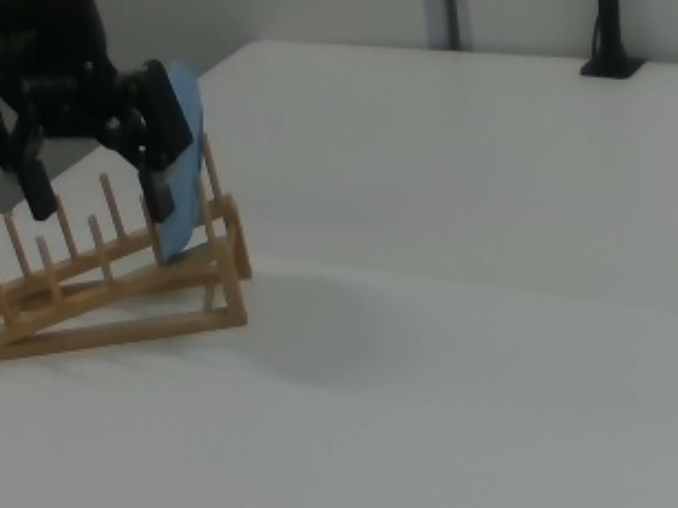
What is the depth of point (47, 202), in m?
0.92
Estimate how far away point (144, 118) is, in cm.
83.1
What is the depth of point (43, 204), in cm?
91.0
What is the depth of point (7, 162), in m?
0.89
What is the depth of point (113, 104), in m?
0.85
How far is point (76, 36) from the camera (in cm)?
81.0
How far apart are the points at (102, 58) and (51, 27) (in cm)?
4.1
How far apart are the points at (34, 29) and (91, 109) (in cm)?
6.5
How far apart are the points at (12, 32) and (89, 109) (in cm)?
6.8
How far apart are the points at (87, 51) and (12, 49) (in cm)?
4.4
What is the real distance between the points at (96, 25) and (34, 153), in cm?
11.9
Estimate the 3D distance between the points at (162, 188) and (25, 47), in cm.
12.3
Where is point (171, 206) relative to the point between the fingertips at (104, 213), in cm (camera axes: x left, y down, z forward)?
-4.9, -0.2, -2.6
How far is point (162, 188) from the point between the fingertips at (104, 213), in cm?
6.0
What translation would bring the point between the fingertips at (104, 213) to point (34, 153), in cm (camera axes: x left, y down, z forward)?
4.7, -4.0, -0.2
